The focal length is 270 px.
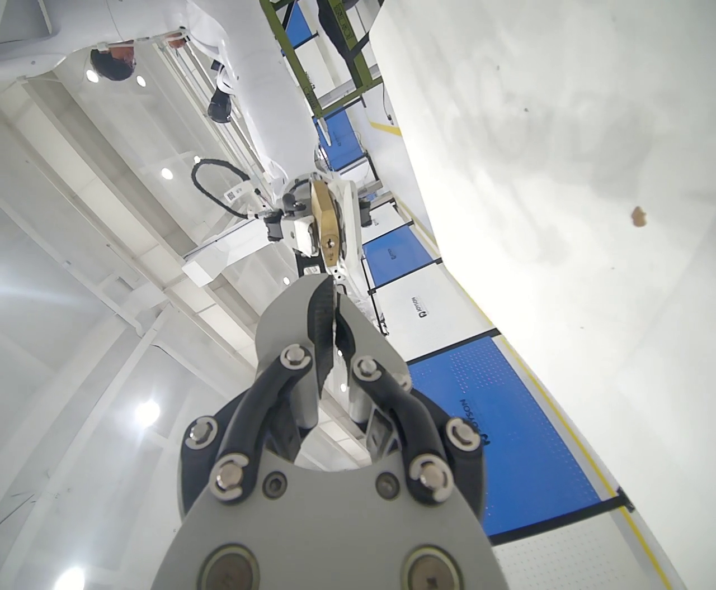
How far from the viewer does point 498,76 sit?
22.4 centimetres

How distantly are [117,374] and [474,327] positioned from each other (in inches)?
149.11

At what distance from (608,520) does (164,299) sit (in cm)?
467.5

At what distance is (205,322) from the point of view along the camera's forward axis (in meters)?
4.17

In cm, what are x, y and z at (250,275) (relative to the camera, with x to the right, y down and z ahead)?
(-165.5, -42.7, 501.5)

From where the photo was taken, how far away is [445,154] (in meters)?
0.43

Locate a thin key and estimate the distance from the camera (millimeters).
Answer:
[335,305], 121 millimeters

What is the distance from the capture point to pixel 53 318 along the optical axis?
2.45 meters

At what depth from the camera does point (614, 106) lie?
139 millimetres

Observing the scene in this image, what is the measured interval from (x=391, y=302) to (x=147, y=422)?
318.7cm

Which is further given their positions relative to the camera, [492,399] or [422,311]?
[422,311]

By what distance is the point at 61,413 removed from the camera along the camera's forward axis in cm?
226.3

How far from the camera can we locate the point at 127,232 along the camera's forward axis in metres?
3.35

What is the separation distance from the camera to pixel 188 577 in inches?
1.74

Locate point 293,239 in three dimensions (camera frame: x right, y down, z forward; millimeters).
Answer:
(-32, -41, 187)

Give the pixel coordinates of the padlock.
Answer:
(326, 223)

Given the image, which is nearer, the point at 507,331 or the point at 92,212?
the point at 507,331

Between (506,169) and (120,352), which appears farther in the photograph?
(120,352)

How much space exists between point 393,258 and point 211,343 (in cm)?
313.8
